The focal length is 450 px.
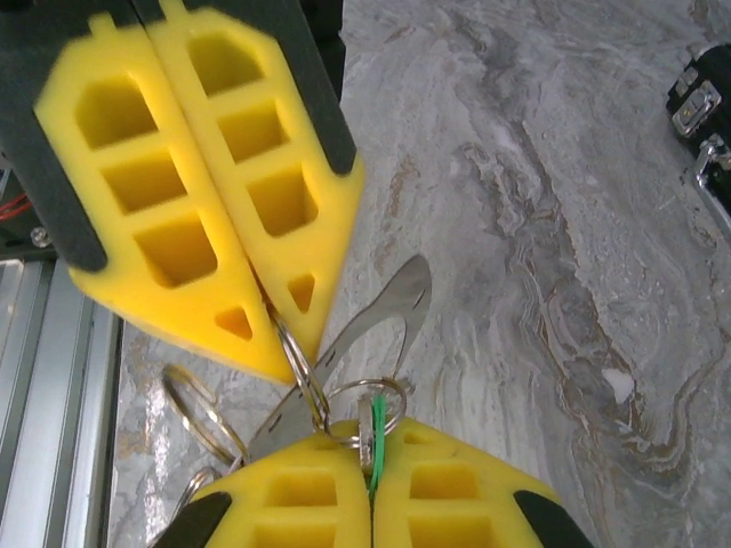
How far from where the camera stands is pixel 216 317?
7.3 centimetres

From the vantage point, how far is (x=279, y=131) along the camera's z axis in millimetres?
81

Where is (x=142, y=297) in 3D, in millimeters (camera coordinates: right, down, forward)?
(-36, 4, 70)

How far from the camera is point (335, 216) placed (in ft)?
0.26

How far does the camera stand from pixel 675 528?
0.749 feet

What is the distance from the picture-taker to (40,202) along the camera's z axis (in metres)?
0.07

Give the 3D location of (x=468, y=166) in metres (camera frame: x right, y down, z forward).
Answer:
(0.085, -0.091, 0.373)

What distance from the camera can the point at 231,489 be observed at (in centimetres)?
6.5

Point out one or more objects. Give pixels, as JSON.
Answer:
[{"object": "flat silver key", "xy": [383, 313]}]

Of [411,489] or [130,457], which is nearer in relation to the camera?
[411,489]

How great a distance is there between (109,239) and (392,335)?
22.4cm

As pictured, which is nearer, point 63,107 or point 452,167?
point 63,107

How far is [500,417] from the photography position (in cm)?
25.6

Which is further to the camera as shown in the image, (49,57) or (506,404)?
(506,404)

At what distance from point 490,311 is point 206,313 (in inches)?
9.76

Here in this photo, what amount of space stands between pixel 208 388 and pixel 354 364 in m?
0.09

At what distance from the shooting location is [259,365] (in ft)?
0.25

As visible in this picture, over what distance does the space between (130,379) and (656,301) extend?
34.3 cm
